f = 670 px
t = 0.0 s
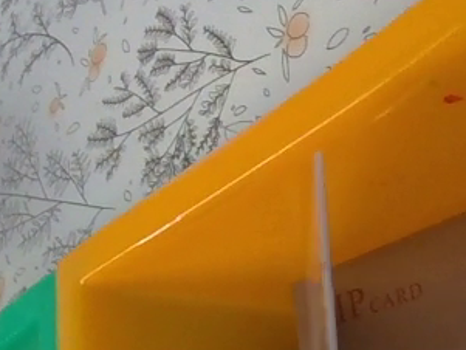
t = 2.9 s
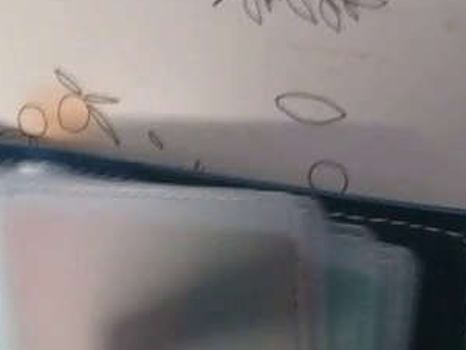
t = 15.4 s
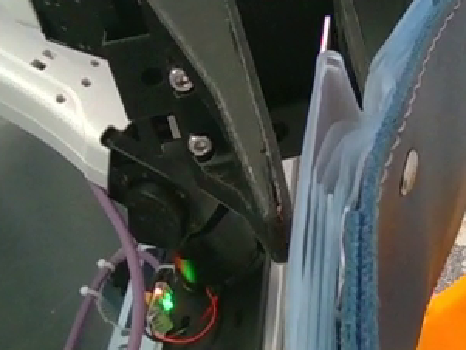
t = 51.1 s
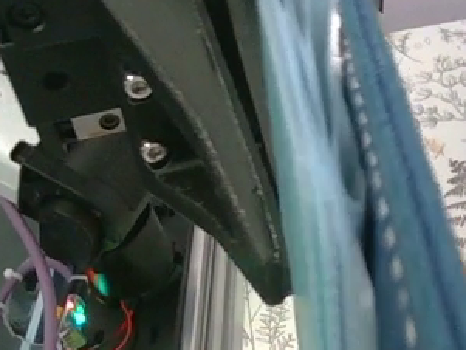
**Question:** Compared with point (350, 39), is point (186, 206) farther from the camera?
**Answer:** Yes

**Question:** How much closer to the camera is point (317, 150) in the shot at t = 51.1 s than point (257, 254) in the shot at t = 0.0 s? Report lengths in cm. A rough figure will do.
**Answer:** 8cm

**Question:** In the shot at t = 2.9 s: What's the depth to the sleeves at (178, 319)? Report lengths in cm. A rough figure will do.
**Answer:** 11cm

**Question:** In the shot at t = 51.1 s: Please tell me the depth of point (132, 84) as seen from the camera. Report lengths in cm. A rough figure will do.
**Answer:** 16cm

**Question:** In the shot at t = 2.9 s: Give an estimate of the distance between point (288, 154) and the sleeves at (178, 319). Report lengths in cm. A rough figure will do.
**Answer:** 3cm

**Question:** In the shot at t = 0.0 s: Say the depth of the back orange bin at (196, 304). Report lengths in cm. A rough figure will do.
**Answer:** 16cm

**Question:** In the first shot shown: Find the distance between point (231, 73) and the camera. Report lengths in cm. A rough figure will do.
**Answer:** 26cm

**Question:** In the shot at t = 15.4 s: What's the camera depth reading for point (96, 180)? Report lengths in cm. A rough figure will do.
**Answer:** 42cm

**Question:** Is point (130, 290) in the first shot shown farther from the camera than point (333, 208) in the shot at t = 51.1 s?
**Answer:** Yes

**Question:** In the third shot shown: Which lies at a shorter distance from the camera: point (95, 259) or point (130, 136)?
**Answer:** Point (130, 136)

